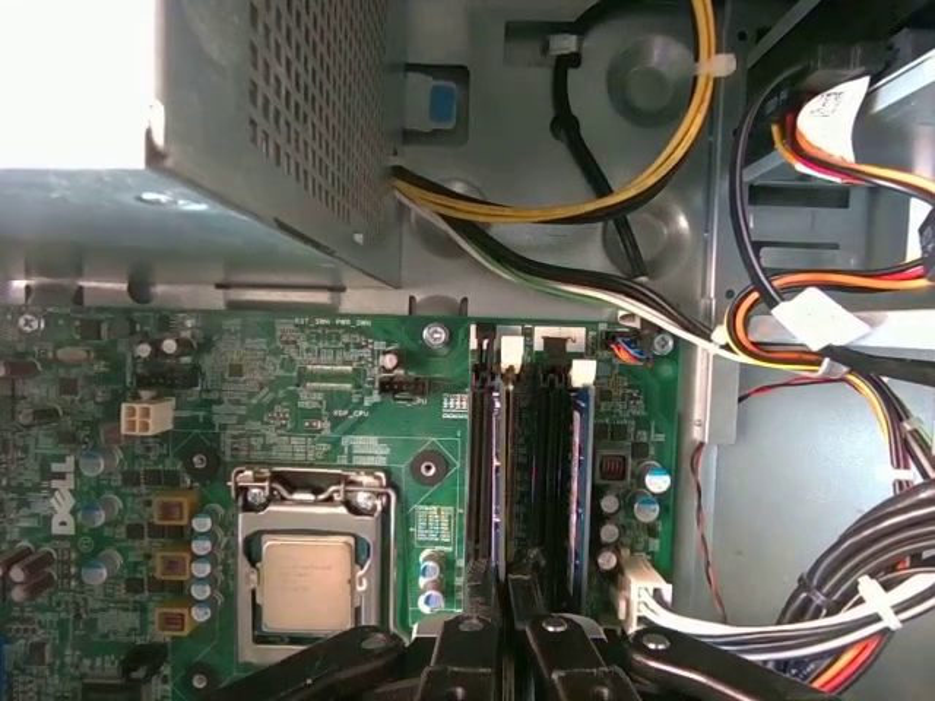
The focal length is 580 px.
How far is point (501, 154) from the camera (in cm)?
19.4
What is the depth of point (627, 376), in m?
0.187
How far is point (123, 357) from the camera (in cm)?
18.8
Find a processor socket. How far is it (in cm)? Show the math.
Location: (308, 577)
Edges: (306, 535), (306, 636)
Size in pixels = 636 - 535 = 101 px
Real size ≈ 3.4 cm
Depth = focal length * real size / size in pixels = 580 * 3.4 / 101 = 19.5 cm
